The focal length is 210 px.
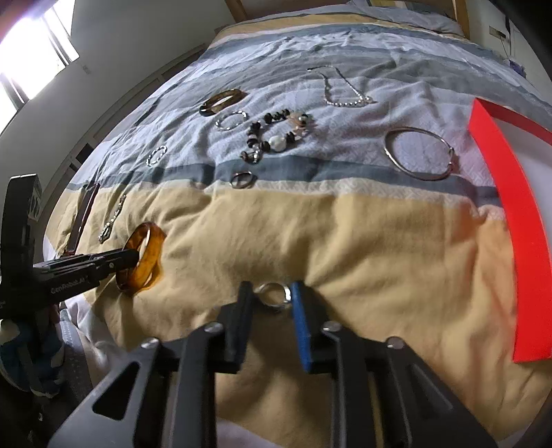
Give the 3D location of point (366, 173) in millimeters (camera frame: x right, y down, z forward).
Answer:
(67, -42, 137)

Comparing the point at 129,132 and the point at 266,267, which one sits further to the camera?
the point at 129,132

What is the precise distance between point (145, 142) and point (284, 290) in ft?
1.229

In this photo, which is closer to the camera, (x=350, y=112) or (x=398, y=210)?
(x=398, y=210)

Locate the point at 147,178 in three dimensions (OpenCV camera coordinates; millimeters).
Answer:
(-166, -71, 238)

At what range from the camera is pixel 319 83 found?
9.06 inches

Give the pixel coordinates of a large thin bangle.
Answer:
[419,153]

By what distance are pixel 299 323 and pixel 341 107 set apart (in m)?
0.209

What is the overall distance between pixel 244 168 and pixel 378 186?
4.41 inches

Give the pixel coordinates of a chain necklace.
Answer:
(340,88)

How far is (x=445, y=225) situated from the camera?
0.327 ft

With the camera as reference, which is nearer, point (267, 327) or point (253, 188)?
point (267, 327)

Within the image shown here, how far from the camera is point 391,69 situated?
21.8 cm

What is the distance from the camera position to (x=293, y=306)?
100 millimetres

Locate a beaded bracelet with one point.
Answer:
(276, 140)

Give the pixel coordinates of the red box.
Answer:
[518,221]

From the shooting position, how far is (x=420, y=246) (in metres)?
0.099

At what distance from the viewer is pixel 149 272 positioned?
14.8 cm

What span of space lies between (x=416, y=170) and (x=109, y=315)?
11.08 inches

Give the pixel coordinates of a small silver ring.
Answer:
(274, 296)

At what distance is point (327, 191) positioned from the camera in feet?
0.454

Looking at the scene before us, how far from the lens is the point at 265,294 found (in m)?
0.115
